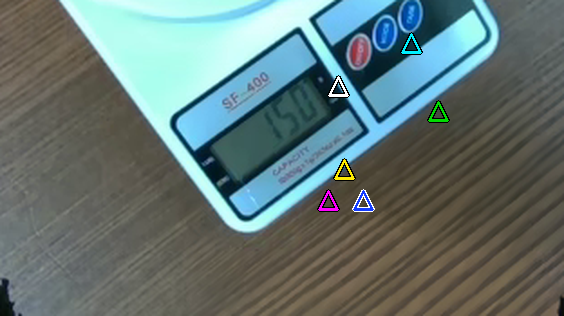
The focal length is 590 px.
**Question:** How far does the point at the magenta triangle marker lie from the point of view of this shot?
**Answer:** 27.4 centimeters

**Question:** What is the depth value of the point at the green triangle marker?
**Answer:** 27.7 centimeters

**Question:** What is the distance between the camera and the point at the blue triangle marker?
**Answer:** 27.5 centimeters

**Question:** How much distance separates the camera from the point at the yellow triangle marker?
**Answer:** 27.4 centimeters

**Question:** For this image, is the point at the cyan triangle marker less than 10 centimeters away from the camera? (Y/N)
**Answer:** N

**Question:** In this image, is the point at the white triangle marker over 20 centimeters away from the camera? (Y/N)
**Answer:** Y

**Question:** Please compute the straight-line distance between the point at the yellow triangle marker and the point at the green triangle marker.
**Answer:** 5.3 centimeters

